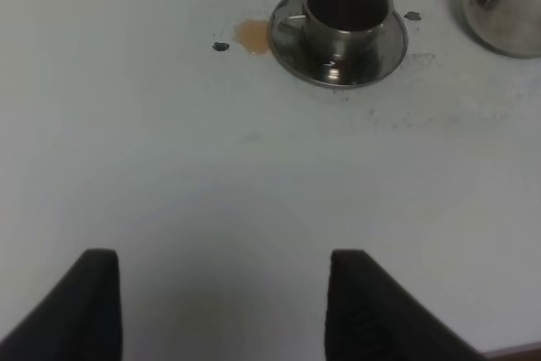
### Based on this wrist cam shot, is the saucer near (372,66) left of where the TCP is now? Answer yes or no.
No

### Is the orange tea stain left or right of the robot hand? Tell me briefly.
Hmm, right.

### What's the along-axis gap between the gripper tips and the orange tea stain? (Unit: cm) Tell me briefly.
Around 34.4 centimetres forward.

